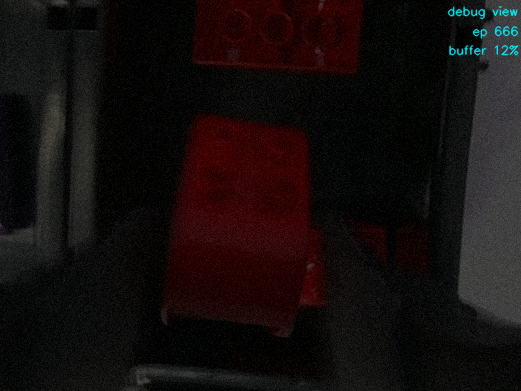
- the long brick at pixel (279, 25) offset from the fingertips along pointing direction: 9 centimetres
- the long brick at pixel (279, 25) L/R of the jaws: Right
